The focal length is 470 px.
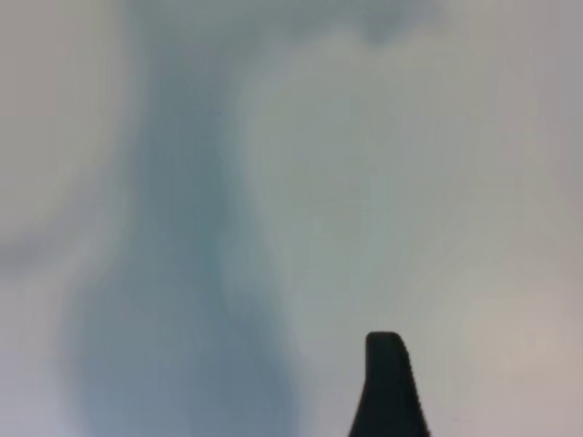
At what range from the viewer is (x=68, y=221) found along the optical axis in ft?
0.98

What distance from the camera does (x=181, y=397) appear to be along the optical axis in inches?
12.53

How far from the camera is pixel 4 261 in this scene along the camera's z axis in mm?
312

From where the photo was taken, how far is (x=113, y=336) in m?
0.31

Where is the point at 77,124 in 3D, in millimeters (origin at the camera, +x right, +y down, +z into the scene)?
(-132, -50, 285)

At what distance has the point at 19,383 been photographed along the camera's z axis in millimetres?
333

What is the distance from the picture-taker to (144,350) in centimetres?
31.4

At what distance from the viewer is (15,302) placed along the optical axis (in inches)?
12.30

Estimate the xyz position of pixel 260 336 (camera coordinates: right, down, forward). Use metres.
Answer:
(-0.023, 0.083, 0.301)

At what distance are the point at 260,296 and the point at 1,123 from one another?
191 millimetres

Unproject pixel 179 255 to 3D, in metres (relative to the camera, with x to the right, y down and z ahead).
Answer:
(-0.074, 0.031, 0.296)

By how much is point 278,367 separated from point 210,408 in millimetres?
57

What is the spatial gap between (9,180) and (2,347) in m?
0.12

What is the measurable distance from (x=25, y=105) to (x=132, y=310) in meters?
0.14

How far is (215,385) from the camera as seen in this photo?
0.31m

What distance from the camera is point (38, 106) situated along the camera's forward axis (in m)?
0.29

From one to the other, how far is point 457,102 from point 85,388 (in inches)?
11.96

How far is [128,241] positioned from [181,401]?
0.378 ft
